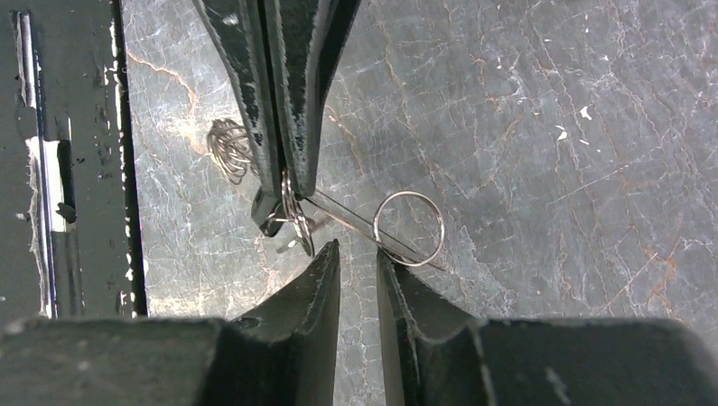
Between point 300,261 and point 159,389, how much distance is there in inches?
10.58

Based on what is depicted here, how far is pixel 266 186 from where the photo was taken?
0.107m

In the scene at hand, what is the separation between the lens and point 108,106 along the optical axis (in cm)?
29.8

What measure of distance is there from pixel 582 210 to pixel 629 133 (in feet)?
0.232

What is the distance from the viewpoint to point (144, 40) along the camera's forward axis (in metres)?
0.299

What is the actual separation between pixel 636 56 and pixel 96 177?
1.399 ft

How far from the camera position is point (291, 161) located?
10.2 centimetres

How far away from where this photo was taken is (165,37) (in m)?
0.299

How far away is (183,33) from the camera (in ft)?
0.983

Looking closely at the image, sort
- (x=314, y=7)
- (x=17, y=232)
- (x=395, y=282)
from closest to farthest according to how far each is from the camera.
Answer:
1. (x=314, y=7)
2. (x=395, y=282)
3. (x=17, y=232)

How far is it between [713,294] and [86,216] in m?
0.484

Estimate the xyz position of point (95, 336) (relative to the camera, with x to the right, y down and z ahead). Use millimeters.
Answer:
(-22, 11, 33)

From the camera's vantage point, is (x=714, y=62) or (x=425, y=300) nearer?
(x=425, y=300)

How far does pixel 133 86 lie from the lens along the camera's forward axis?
0.980 feet

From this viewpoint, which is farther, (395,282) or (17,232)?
(17,232)

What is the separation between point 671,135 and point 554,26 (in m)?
0.124

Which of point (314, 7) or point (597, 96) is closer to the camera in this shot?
point (314, 7)

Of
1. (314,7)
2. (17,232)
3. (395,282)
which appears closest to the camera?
(314,7)

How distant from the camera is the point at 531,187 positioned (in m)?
0.297

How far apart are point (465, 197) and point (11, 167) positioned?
13.50 inches

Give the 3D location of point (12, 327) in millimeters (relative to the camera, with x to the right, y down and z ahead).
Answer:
(-258, 93, 290)

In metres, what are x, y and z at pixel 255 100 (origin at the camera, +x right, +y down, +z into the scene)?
(-0.024, -0.023, 0.089)

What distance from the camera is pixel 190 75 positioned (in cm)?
29.9
